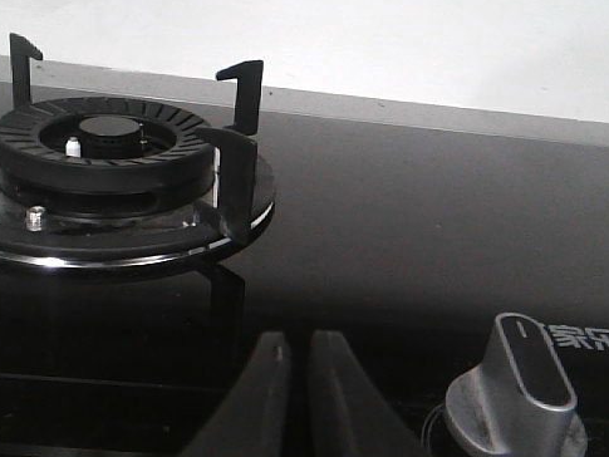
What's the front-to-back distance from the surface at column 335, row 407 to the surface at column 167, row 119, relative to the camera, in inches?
10.4 inches
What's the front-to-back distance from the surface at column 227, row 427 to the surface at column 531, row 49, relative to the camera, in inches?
19.3 inches
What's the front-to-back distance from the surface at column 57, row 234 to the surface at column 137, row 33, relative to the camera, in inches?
10.7 inches
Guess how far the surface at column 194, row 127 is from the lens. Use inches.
13.5 inches
